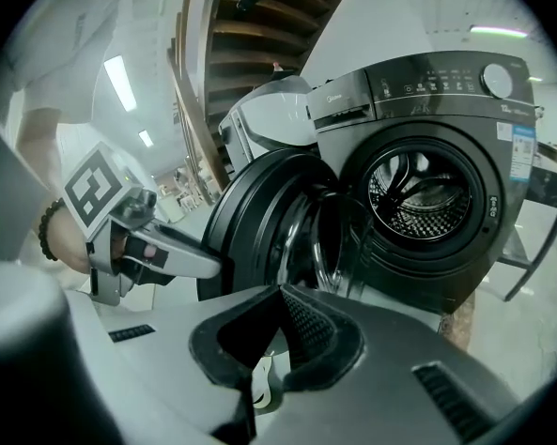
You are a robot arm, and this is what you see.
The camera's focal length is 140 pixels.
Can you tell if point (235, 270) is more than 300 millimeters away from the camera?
nope
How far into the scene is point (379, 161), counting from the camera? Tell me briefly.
Maybe 317 millimeters.
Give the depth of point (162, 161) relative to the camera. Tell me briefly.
It's about 3066 millimeters away.
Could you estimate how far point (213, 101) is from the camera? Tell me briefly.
1134 millimeters, roughly.
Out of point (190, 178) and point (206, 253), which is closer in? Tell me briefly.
That would be point (206, 253).
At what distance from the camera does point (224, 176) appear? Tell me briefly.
Depth: 1518 millimeters.
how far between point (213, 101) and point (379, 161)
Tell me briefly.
Around 1680 millimeters, point to point.
